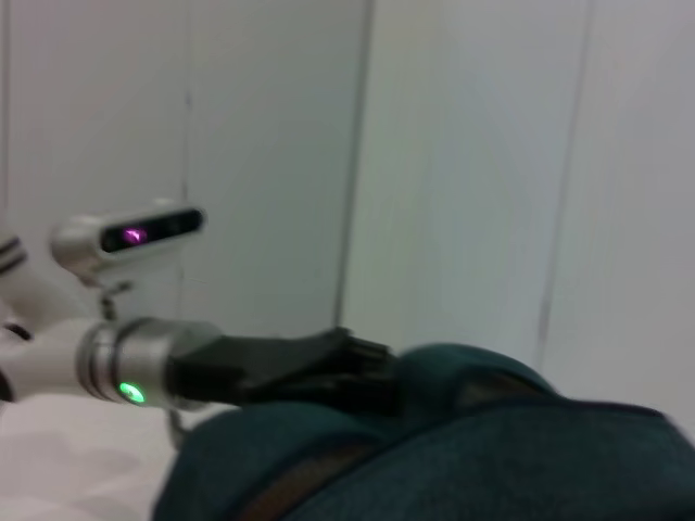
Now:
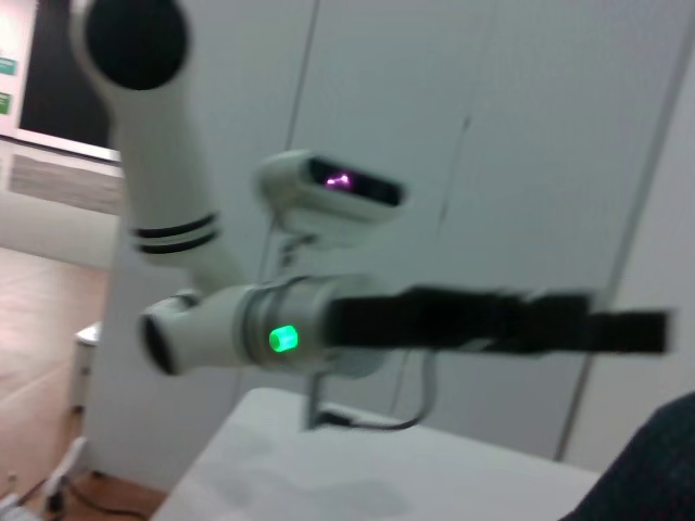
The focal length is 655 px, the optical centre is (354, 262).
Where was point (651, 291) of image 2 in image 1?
[366, 237]
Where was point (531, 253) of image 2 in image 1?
[267, 221]
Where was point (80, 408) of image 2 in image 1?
out of view
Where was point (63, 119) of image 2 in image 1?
out of view
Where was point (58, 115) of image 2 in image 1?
out of view
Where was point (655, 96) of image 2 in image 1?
[341, 71]
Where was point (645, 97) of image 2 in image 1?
[334, 73]
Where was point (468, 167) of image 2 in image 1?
[195, 152]
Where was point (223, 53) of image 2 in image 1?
out of view
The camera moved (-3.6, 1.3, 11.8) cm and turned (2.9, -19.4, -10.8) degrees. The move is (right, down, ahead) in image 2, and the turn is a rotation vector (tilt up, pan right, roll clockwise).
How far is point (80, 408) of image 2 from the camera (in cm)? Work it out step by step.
Same point in image 1: out of view, so can't triangulate
Estimated depth ≈ 203.7 cm
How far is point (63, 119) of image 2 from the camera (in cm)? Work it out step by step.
Same point in image 1: out of view, so can't triangulate
Estimated depth ≈ 476.8 cm
